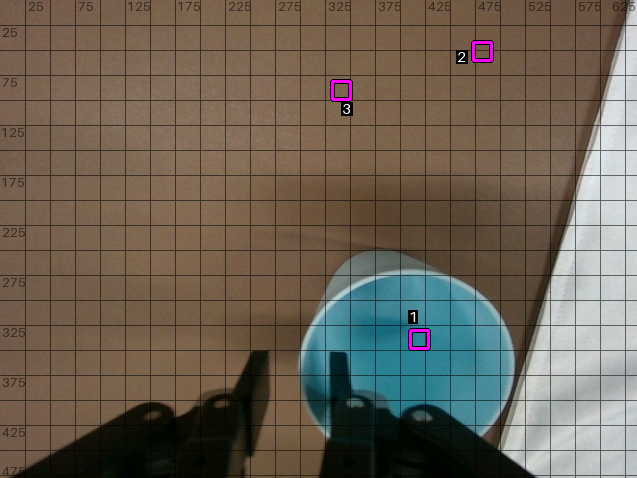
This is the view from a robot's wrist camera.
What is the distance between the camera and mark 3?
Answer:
Estimated at 7.8 in.
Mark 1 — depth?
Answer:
I'd estimate 8.3 in.
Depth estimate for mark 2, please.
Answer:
Close to 7.6 in.
